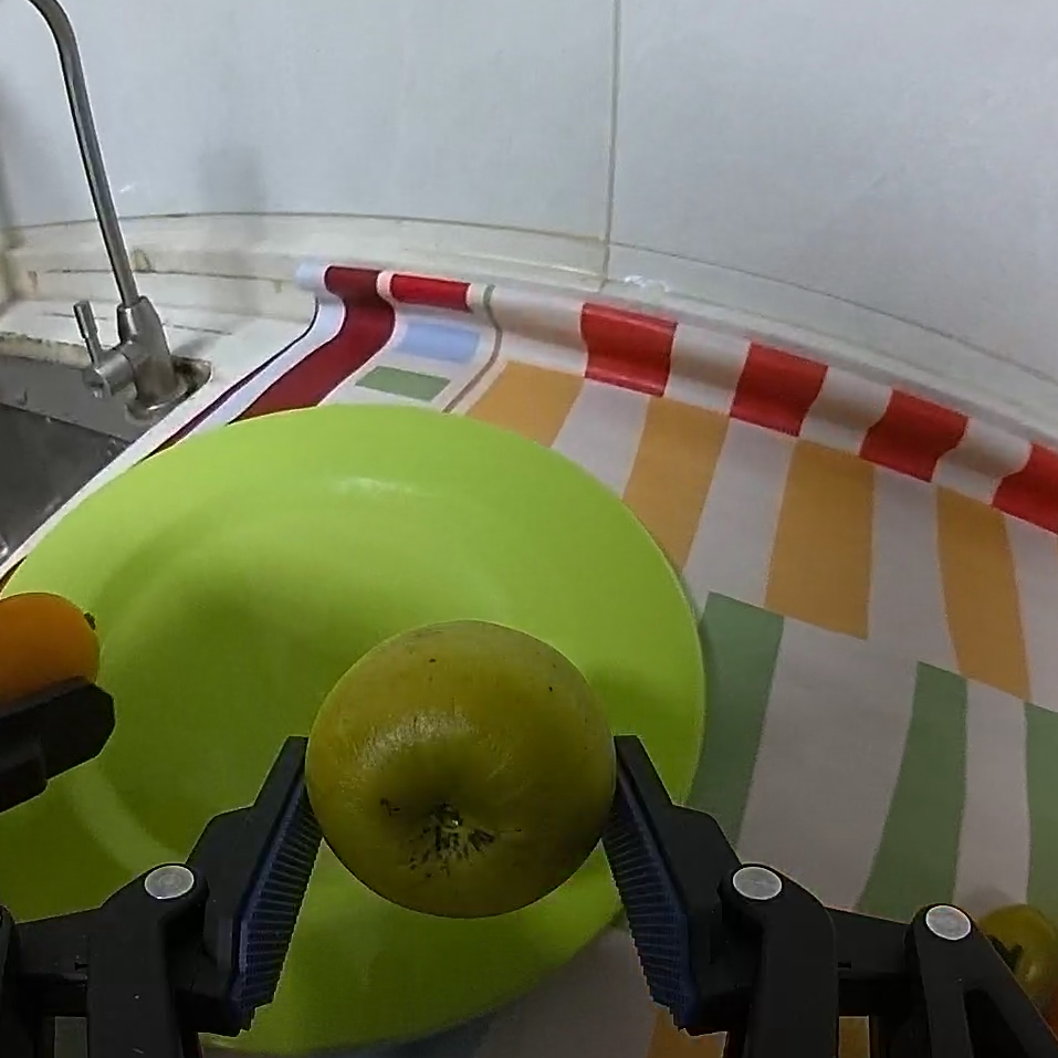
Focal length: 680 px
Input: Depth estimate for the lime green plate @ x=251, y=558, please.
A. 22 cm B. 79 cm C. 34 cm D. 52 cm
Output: A
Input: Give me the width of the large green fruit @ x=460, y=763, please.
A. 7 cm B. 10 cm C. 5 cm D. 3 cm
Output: C
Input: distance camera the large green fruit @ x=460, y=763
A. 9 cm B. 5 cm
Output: A
